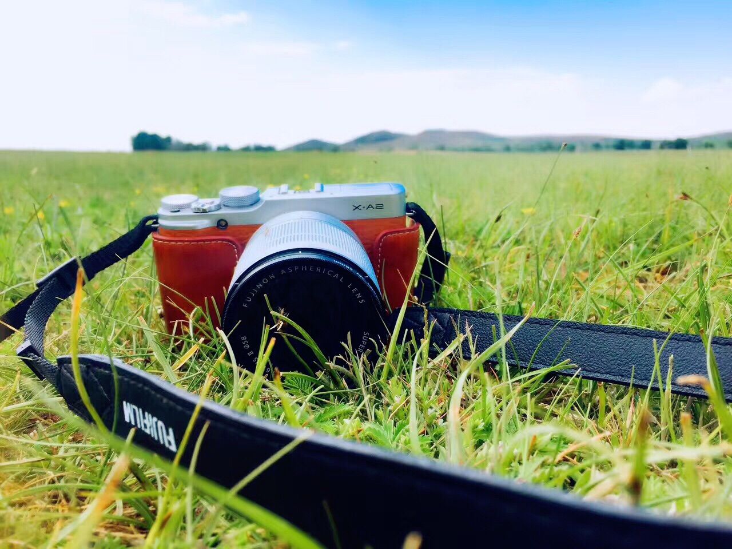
**What's the camera's distance to the spot at pixel (227, 443), in meters?**
It's about 0.222 m away.

**What's the camera's distance to the camera top plate at pixel (285, 202), in meters?**
It's about 0.352 m away.

**What's the camera's distance to the spot at pixel (374, 322), in meters?**
It's about 0.307 m away.

**What's the camera's distance to the spot at pixel (388, 198), in meters?**
It's about 0.358 m away.

**What's the camera's distance to the spot at pixel (697, 361), in meters?**
It's about 0.281 m away.

**Please estimate how far the spot at pixel (374, 322) lies from the camera top plate at pixel (285, 202). I need it in meters.**
0.081 m

